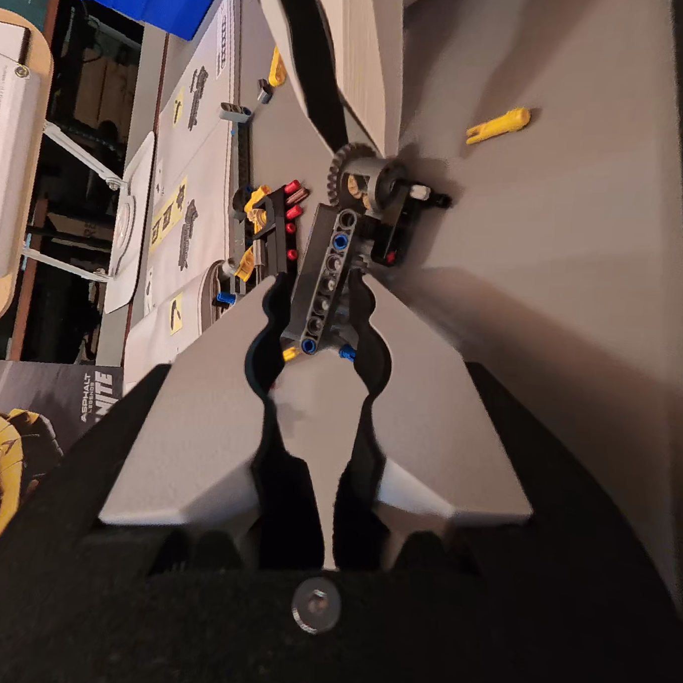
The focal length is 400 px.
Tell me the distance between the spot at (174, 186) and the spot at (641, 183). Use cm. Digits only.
38.7

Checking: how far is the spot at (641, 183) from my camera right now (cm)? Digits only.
10.1

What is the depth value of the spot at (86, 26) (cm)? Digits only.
164.2

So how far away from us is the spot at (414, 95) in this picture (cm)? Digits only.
16.1

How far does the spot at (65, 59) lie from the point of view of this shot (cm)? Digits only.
157.6

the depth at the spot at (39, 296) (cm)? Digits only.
154.9

